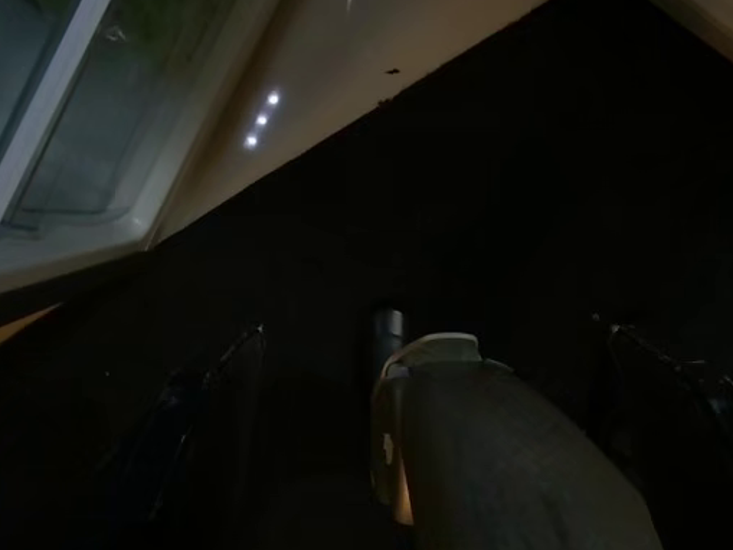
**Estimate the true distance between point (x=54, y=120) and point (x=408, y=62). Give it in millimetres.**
403 millimetres

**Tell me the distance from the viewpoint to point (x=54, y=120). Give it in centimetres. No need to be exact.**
32 centimetres

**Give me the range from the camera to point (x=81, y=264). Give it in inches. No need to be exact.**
17 inches

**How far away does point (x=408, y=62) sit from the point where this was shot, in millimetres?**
627 millimetres

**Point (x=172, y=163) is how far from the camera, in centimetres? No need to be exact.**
55 centimetres

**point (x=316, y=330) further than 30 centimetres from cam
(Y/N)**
Y

